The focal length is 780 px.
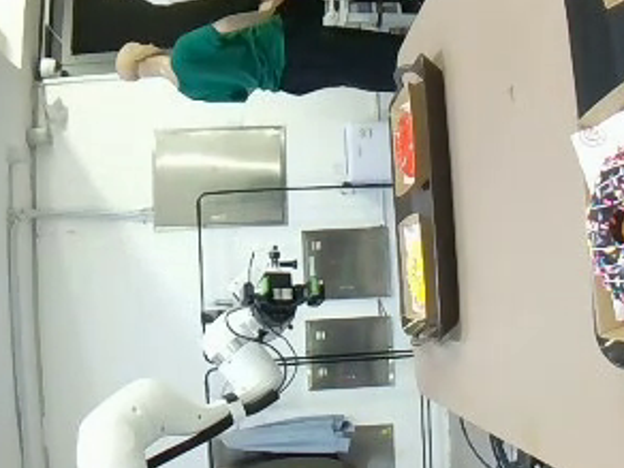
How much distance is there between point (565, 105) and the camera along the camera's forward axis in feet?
1.949

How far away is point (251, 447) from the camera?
414.7cm

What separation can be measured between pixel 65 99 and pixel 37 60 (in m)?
0.323

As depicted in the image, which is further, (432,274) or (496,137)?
(432,274)

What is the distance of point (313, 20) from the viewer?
3.185 metres

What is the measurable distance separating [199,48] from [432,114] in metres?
2.192

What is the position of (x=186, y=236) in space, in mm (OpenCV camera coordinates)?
(-716, 6, 4410)

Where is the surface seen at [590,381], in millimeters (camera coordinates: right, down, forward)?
(212, 110, 557)

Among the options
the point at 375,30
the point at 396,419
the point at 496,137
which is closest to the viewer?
the point at 496,137

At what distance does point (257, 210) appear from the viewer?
4457 millimetres

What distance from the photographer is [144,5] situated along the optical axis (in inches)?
185.31

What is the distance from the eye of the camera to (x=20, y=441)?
12.549 ft

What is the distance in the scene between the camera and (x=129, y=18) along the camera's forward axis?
469.7 cm

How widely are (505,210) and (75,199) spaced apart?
13.013 ft

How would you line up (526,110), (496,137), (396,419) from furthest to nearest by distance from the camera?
(396,419) > (496,137) > (526,110)

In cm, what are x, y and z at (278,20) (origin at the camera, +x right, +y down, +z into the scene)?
(-13.9, -87.2, 308.3)

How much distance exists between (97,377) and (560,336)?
3979 mm

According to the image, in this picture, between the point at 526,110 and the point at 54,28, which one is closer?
the point at 526,110

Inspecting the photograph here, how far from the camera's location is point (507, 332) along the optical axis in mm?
760

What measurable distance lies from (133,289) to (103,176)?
2.264 ft

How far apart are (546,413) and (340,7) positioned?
2863mm

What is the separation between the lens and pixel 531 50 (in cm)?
66.0

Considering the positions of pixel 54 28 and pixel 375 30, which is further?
pixel 54 28
